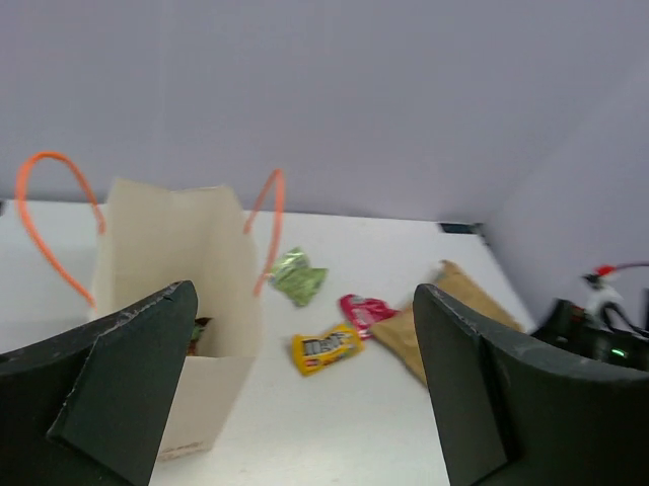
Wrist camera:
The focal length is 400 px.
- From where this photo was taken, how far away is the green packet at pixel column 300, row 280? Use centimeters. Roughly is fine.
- The z-distance from the camera to the green packet at pixel column 300, row 280 is 69 cm.
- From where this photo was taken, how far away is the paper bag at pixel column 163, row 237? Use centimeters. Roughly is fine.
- The z-distance from the camera to the paper bag at pixel column 163, row 237 is 44 cm.
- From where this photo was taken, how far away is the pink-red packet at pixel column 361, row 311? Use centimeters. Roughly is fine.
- The z-distance from the camera to the pink-red packet at pixel column 361, row 311 is 70 cm.
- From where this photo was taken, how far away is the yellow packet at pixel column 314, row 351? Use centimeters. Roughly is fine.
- The z-distance from the camera to the yellow packet at pixel column 314, row 351 is 61 cm.
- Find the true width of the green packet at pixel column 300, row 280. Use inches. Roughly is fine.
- Side to side, the width of the green packet at pixel column 300, row 280 is about 4 in.
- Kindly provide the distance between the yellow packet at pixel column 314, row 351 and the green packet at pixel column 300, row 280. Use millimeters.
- The real-world distance between the yellow packet at pixel column 314, row 351 and the green packet at pixel column 300, row 280 is approximately 134 mm.
